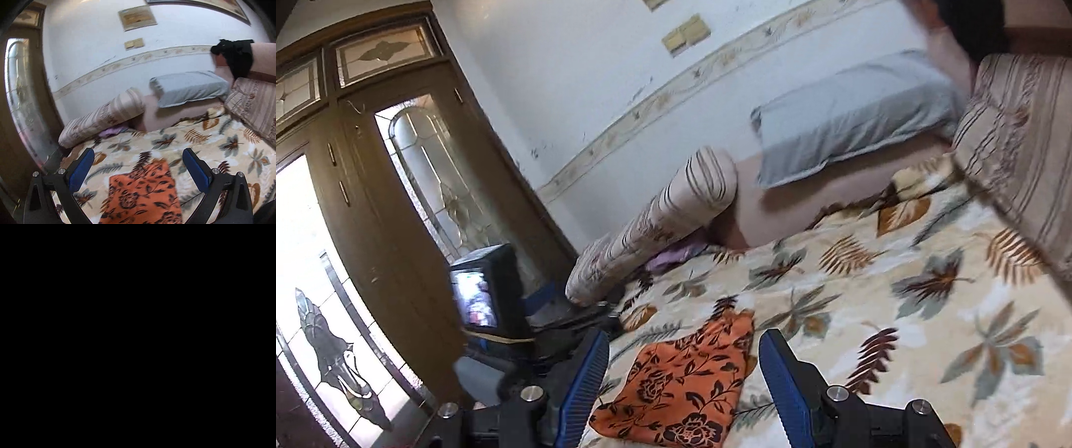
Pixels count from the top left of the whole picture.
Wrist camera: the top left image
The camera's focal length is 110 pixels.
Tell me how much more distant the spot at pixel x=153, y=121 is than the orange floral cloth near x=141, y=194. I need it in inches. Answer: 17.6 inches
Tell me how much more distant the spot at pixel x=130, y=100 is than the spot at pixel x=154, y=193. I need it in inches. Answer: 12.8 inches
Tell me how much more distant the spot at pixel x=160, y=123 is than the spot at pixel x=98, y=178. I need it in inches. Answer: 11.3 inches
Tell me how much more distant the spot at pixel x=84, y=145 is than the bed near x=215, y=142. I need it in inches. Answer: 11.7 inches
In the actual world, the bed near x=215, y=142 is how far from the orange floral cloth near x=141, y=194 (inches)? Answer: 16.7 inches
